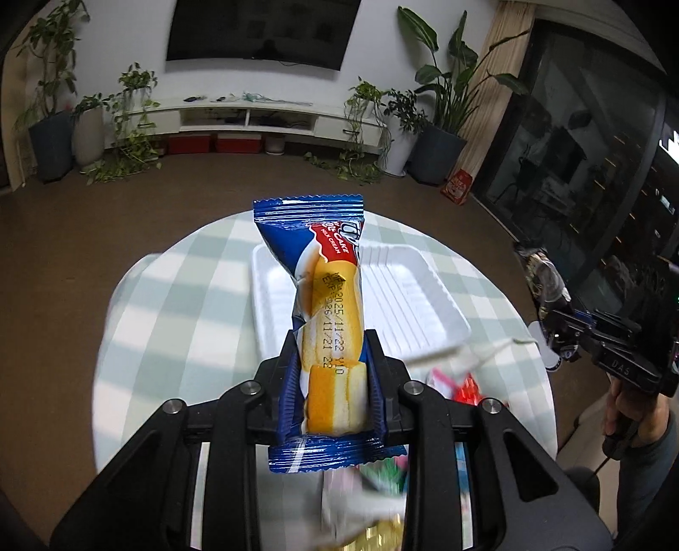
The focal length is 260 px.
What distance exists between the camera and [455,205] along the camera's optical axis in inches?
88.57

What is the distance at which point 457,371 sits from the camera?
33.3 cm

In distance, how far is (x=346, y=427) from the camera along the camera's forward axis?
0.08 metres

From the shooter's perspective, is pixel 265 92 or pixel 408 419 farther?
pixel 265 92

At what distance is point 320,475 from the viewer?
0.20 m

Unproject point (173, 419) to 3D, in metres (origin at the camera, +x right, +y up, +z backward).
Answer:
(-0.045, -0.042, -0.055)

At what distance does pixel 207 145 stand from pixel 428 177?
1866 millimetres

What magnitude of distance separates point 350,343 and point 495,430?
0.199 feet

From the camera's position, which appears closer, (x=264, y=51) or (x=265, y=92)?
(x=264, y=51)

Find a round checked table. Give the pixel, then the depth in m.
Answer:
(170, 305), 0.296 m

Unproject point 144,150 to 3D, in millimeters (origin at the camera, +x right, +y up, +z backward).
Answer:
(-1290, 837, -1313)

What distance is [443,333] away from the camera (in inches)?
14.39

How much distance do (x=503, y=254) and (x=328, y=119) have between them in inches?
68.25

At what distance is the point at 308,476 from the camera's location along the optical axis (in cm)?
19.9

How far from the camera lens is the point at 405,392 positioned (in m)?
0.07

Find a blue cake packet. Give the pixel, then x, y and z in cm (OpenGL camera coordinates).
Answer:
(325, 305), at (-0.3, -1.3, -10.2)

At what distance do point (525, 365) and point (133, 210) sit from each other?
5.598 feet

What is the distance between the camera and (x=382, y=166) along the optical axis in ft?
6.86
